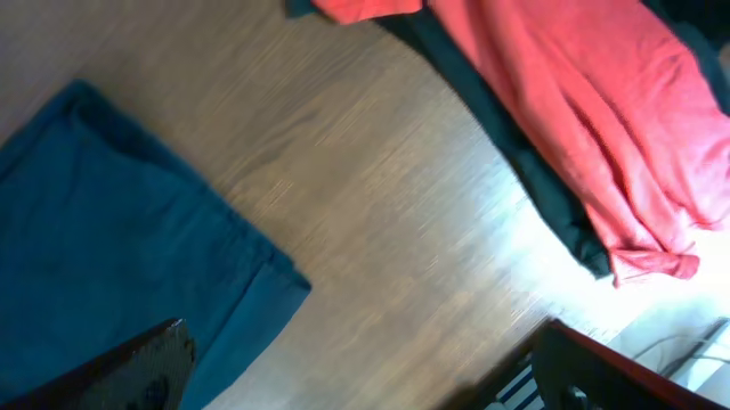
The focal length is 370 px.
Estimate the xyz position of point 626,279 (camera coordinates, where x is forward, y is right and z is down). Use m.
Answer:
(0.361, 0.261, 0.075)

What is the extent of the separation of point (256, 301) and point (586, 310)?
340 millimetres

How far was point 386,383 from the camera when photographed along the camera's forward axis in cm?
38.9

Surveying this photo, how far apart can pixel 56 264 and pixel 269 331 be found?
212mm

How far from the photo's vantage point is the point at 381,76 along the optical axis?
0.339 metres

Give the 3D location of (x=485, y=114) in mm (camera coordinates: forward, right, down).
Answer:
(342, 114, -83)

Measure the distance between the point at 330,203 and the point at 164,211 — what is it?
0.513ft

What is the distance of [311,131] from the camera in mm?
345

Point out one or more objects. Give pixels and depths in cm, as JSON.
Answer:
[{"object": "navy garment", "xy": [103, 251], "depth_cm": 35.2}, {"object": "dark cloth", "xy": [548, 211], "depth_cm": 35.9}, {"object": "red T-shirt", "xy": [570, 103], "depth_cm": 32.0}]

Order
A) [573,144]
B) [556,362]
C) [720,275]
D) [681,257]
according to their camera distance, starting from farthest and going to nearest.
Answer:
[720,275] > [681,257] > [573,144] > [556,362]

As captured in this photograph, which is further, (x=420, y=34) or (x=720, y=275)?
(x=720, y=275)

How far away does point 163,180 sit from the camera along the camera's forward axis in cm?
34.2

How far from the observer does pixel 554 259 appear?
37.3 centimetres

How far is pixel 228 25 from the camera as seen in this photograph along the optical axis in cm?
32.8

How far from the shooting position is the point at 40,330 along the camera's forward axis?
1.172 ft

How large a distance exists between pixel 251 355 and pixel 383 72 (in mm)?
306

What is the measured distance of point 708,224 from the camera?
1.174 ft

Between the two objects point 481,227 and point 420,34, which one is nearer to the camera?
point 420,34
